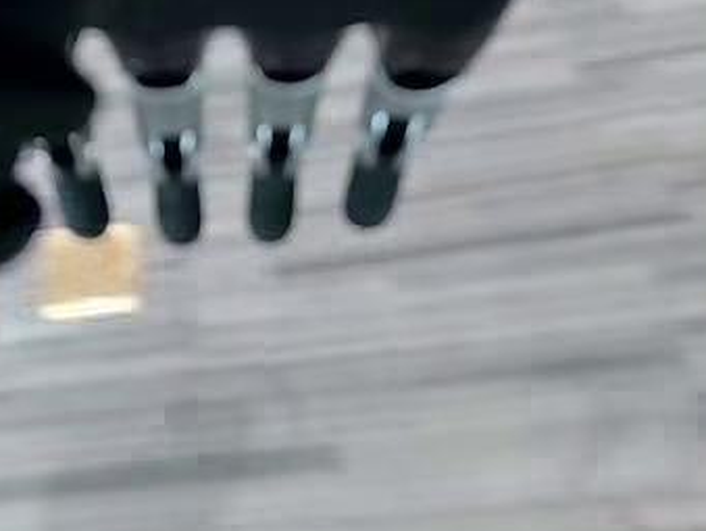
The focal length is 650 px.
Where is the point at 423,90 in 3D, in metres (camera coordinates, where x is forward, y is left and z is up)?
(0.126, -0.012, 0.031)

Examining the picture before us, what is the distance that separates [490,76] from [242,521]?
55.1 cm

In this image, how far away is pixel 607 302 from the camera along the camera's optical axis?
0.663m

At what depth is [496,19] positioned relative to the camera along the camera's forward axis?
10.4 cm

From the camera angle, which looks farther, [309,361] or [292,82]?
[309,361]

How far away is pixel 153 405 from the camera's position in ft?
1.919

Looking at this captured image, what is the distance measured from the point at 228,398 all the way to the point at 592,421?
12.52 inches

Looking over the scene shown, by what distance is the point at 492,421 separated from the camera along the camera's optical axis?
599 mm

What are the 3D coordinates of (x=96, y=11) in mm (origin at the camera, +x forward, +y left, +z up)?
(77, 30, 30)

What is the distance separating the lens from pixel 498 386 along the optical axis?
617 mm

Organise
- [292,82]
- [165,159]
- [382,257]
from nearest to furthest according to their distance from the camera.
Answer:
[292,82], [165,159], [382,257]

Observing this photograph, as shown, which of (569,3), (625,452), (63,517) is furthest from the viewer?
(569,3)

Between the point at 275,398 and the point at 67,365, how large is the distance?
208mm

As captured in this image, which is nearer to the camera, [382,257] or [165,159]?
[165,159]

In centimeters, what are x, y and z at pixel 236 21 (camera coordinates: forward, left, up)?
(8.9, 1.6, 3.2)

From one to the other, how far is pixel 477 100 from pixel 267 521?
503mm

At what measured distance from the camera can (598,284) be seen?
672 millimetres

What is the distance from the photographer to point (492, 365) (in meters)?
0.626

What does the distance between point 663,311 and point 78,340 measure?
55.0 cm

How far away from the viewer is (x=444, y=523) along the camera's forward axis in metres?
0.554

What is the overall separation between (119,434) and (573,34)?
2.181 feet

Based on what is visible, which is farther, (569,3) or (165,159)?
(569,3)

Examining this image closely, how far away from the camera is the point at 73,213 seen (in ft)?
0.536
